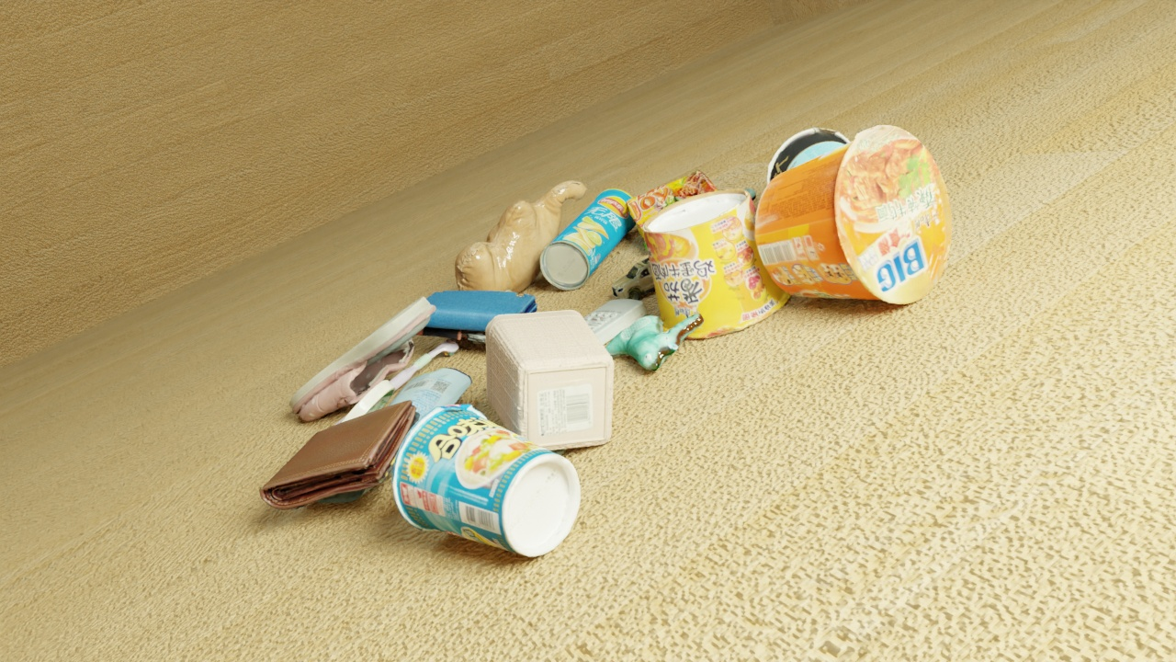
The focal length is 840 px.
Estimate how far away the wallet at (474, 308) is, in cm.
101.4
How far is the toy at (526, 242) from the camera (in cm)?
114.0
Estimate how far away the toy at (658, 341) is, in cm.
80.0
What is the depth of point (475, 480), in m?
0.546
